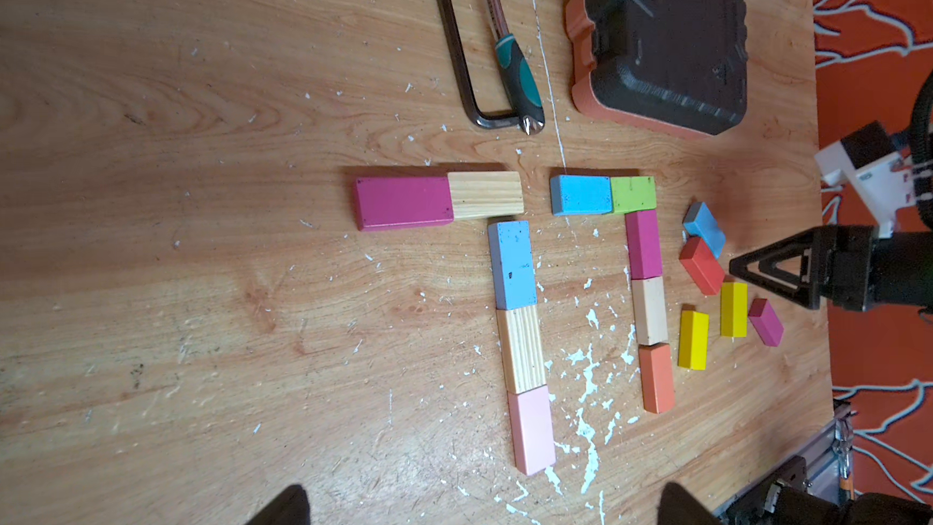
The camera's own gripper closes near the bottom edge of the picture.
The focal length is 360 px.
### To center the gripper on the magenta top block at pixel (403,203), go left or right? Tell me briefly.
My answer: left.

### how much further does the gripper need to advance to be level with the magenta top block at pixel (403,203)
Answer in inches. Roughly is fine. Tell me briefly.
Still 6 inches.

### In the image, to point at the magenta top block at pixel (403,203), up or down for the end effector? Answer in a sentence.
Move the hand up.

